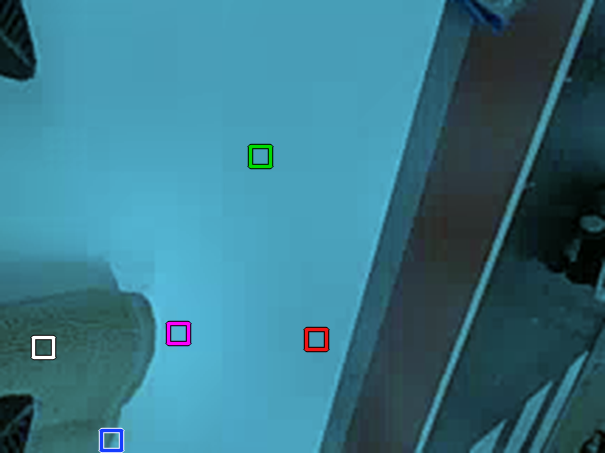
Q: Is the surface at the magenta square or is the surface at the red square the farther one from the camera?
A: The surface at the red square
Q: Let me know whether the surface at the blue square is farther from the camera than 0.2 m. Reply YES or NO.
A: YES
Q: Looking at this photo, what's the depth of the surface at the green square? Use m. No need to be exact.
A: 0.35 m
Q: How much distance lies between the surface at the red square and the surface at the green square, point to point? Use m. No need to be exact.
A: 0.19 m
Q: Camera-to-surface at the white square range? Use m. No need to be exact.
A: 0.27 m
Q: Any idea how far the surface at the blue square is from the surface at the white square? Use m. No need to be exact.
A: 0.10 m
